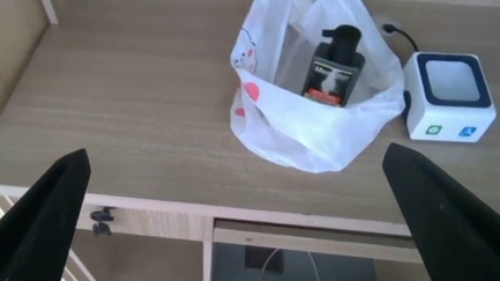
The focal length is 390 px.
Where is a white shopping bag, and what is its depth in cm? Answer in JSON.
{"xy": [306, 134], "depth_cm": 43.3}
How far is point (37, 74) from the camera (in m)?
0.573
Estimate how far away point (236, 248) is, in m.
1.146
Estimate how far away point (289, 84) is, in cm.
55.9
